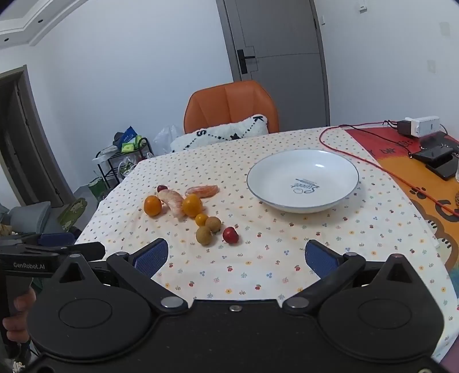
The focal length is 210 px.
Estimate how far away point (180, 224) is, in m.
0.38
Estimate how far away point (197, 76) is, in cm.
181.0
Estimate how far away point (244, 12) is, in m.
1.45
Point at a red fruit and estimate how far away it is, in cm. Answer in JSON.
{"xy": [230, 235], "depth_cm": 31.5}
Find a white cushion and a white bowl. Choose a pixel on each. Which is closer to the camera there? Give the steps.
White cushion: at (254, 126), depth ≈ 101.1 cm
White bowl: at (301, 180), depth ≈ 42.0 cm
Depths: 42.0 < 101.1
Closer to the camera: white bowl
